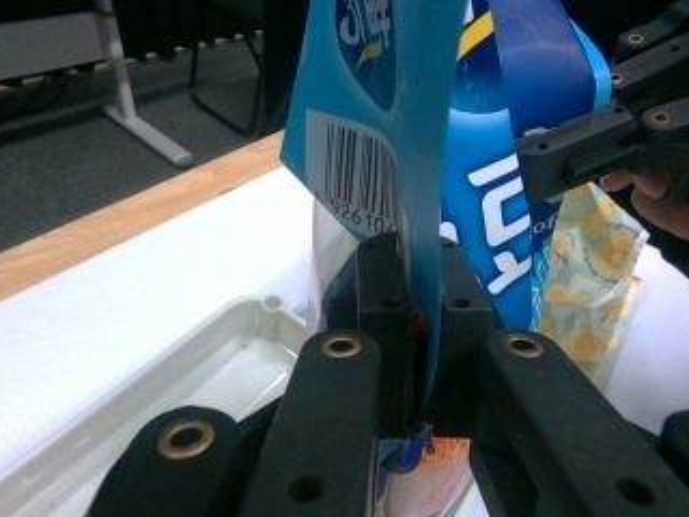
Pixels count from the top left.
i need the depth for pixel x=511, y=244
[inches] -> It's 5 inches away.
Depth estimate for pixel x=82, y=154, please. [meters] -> Close to 1.64 meters.
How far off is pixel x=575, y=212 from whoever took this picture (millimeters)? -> 449 millimeters from the camera.
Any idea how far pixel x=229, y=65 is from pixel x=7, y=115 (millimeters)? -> 973 millimeters or so.
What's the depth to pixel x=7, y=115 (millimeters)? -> Its depth is about 1748 millimeters.
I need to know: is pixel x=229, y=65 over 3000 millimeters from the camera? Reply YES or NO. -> NO
